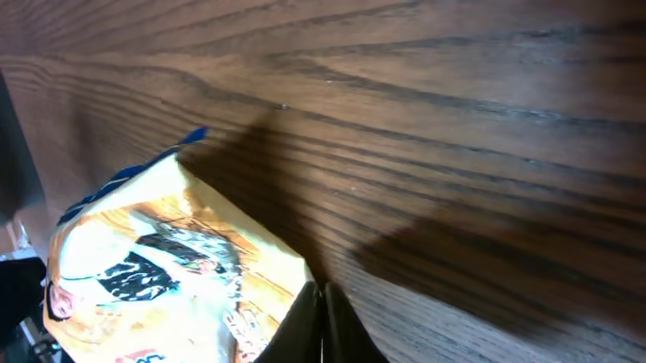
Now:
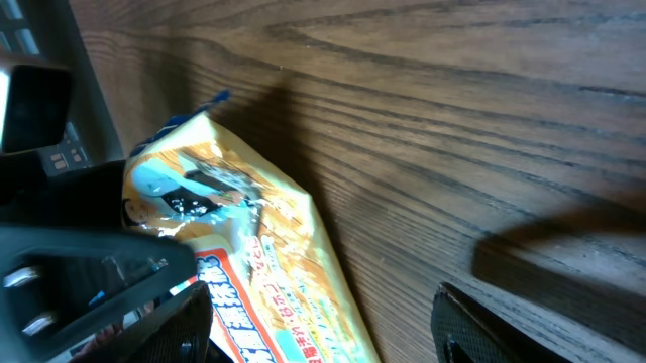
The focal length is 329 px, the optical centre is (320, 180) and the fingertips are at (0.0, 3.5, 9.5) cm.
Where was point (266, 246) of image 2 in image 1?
[253, 327]
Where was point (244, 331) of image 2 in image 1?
out of view
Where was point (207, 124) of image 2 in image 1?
[176, 172]
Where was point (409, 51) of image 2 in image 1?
[489, 92]
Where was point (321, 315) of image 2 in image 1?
out of view
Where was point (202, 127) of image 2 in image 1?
[168, 177]
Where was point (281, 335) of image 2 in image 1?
out of view
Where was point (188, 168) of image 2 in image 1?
[143, 232]
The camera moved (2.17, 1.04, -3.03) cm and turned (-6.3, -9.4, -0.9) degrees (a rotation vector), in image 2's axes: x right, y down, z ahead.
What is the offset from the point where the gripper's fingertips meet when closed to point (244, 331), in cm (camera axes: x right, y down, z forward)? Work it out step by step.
Match in image 1: out of view, so can't triangulate
Depth by eye ≈ 17.5 cm
Right of the camera = (x − centre x) × depth / focal length = (244 − 320) × 17.5 / 329 = -4.0 cm
Down from the camera = (y − centre y) × depth / focal length = (331 − 180) × 17.5 / 329 = 8.0 cm
Offset = (right, down, depth) − fingertips = (-4.0, 8.0, 17.5) − (0.0, 3.5, 9.5) = (-4.0, 4.5, 8.0) cm
Would the fingertips close on that exact spot? no
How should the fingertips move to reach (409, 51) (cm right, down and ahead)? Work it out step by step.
Match in image 1: (489, 92)
Lens distortion: small
Without the rotation = (489, 92) rotated by (6.3, 9.4, 0.9) degrees = (575, 43)
Parallax in x = 575 − 409 = 166 px
Pixels from centre = 575 − 320 = 255 px
Depth = (focal length × move right − pixels from centre × move ahead) / parallax = (329 × 2.17 − 255 × (-3.03)) / 166 = (713.93 − (-772.65)) / 166 = 1486.58 / 166 = 9.0 cm
Right of the camera = (x − centre x) × depth / focal length = (409 − 320) × 9.0 / 329 = 2.4 cm
Down from the camera = (y − centre y) × depth / focal length = (51 − 180) × 9.0 / 329 = -3.5 cm
Offset = (right, down, depth) − fingertips = (2.4, -3.5, 9.0) − (0.0, 3.5, 9.5) = (2.4, -7.0, -0.5) cm
Would the fingertips close on that exact spot? no
